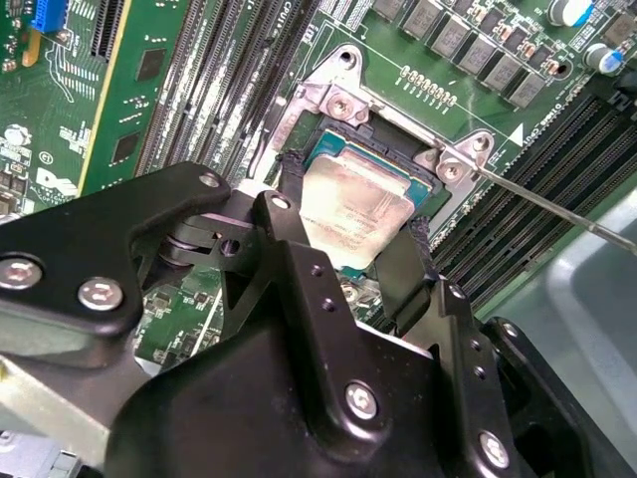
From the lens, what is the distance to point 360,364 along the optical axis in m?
0.069

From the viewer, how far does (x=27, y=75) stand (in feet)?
0.437

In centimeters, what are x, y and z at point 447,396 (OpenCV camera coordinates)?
(2.6, 3.1, 7.7)

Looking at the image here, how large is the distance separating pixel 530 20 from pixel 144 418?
0.142 meters

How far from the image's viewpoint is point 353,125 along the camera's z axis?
5.39 inches

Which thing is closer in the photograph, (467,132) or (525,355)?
(525,355)

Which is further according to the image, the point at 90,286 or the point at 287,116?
the point at 287,116

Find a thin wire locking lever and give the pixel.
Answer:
(557,204)

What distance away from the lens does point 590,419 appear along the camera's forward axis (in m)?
0.090

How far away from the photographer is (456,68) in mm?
127

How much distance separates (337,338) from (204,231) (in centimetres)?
4.7

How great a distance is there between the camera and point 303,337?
0.070 meters

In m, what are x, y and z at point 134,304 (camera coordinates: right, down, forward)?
(-0.029, 0.011, 0.063)

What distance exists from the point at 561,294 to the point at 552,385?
0.261ft

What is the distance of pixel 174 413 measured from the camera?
53 millimetres

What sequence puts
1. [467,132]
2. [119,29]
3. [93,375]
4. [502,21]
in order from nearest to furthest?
[93,375]
[119,29]
[502,21]
[467,132]

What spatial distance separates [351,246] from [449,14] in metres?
0.085

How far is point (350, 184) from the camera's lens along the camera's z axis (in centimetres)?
14.0

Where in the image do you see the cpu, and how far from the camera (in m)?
(350, 204), 0.145 m
